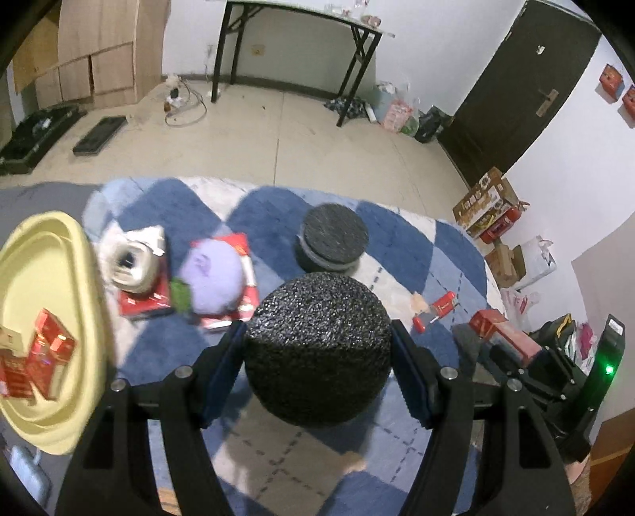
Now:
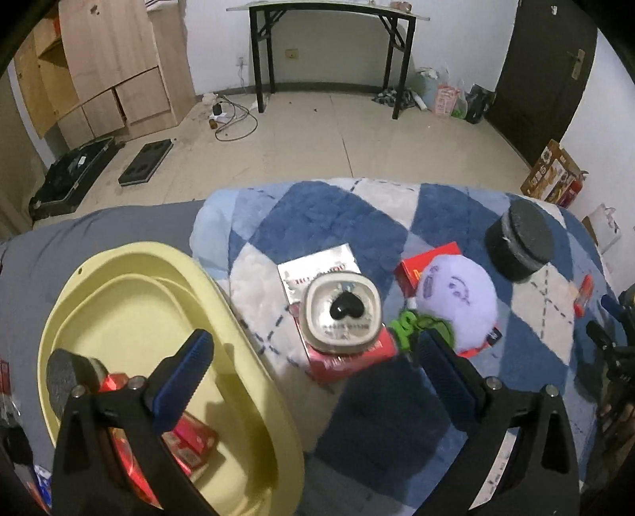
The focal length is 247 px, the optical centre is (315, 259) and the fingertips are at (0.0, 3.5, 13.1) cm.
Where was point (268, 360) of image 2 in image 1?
[107, 299]
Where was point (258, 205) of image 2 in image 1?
[130, 193]
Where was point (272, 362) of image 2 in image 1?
[109, 301]
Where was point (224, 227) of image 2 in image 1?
[104, 207]
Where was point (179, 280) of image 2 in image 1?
[69, 239]
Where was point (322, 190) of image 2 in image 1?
[172, 186]
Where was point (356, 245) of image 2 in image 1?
[177, 229]
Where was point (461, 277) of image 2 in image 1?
[208, 255]
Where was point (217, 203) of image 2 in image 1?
[108, 188]
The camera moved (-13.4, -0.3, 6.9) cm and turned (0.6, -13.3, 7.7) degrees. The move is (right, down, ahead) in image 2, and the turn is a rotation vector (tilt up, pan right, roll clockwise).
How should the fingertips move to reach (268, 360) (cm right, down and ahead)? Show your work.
In image 1: (107, 299)
Lens distortion: too large to triangulate
Estimated depth ≈ 16.6 cm
Right of the camera ≈ -3.4 cm
Down from the camera ≈ 7.3 cm
Offset = (right, down, depth) - fingertips = (-3.4, 7.3, 16.6) - (0.0, 3.5, 13.1) = (-3.4, 3.8, 3.5) cm
If I closed now, would that point be between the fingertips? no
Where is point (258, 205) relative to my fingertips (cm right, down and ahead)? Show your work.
In image 1: (130, 193)
Lens distortion: too large to triangulate
Estimated depth ≈ 22.9 cm
Right of the camera ≈ -5.5 cm
Down from the camera ≈ -5.3 cm
Offset = (right, down, depth) - fingertips = (-5.5, -5.3, 22.9) - (0.0, 3.5, 13.1) = (-5.5, -8.8, 9.8) cm
If I closed now, would that point be between the fingertips? no
